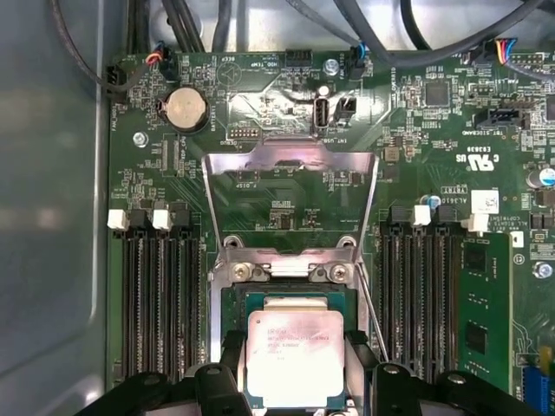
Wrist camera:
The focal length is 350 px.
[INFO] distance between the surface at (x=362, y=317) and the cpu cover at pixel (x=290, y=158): 8cm
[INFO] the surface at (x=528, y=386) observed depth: 16cm
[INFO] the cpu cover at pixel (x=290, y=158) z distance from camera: 17cm
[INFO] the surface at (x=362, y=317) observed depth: 16cm
